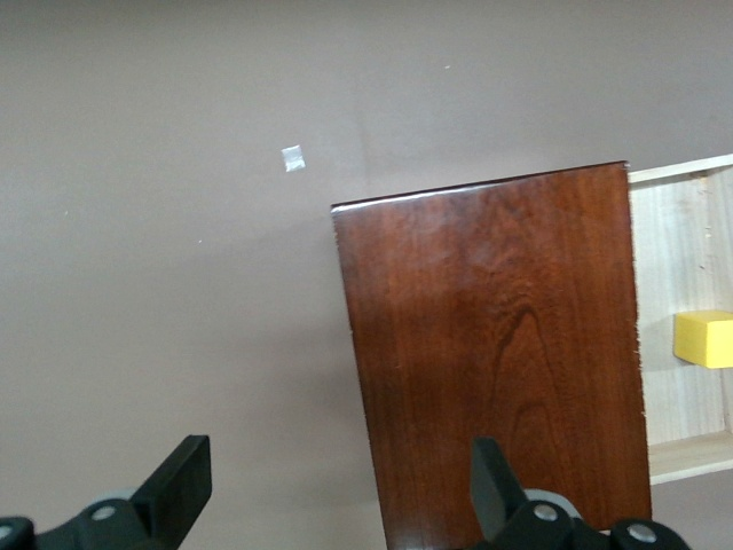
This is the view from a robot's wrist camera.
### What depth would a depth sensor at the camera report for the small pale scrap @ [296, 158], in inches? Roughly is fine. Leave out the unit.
23

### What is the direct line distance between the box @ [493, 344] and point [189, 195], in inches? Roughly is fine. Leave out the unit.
17

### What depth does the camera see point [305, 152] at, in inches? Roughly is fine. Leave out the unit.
23

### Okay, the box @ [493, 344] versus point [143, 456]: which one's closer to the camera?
box @ [493, 344]

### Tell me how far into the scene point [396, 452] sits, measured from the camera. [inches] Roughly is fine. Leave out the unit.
16

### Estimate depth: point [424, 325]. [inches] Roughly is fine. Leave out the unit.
15

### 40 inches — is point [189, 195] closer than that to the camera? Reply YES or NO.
YES

